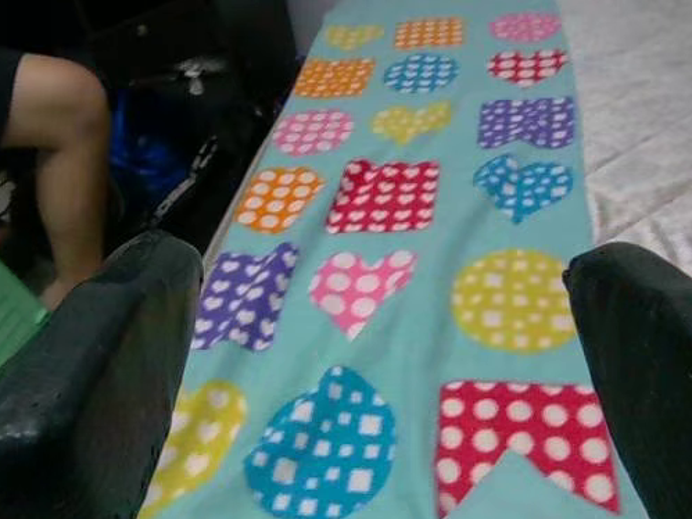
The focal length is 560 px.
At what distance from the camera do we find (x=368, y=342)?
56.2 cm

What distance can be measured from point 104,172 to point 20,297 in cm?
28.2

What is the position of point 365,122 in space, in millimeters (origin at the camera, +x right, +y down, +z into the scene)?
(31, -215, 878)

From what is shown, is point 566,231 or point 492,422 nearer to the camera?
point 492,422

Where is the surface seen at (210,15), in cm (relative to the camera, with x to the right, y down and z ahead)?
(-25.9, -46.7, 105.5)

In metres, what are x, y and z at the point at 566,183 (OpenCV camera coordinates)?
(0.277, -0.095, 0.703)

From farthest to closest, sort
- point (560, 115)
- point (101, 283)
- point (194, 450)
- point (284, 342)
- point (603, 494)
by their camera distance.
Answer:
point (560, 115) > point (284, 342) > point (194, 450) > point (603, 494) > point (101, 283)

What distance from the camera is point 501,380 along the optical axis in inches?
20.24

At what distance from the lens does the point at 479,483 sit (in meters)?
0.427

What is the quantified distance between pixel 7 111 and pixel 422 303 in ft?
2.297

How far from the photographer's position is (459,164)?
76.2 cm

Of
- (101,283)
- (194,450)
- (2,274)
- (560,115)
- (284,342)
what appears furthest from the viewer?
(2,274)

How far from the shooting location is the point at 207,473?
485 millimetres

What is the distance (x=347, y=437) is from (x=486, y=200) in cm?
35.1

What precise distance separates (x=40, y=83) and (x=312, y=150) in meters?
0.435

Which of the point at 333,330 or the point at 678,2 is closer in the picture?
the point at 333,330

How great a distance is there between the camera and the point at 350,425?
0.503 meters

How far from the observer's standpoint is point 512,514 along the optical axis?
38.1 centimetres

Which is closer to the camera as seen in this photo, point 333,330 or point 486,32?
point 333,330

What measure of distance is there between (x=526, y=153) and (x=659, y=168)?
16.2 centimetres

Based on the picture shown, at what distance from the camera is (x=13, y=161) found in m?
0.935

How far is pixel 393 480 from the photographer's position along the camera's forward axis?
461 mm

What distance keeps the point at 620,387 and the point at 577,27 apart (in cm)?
112.2
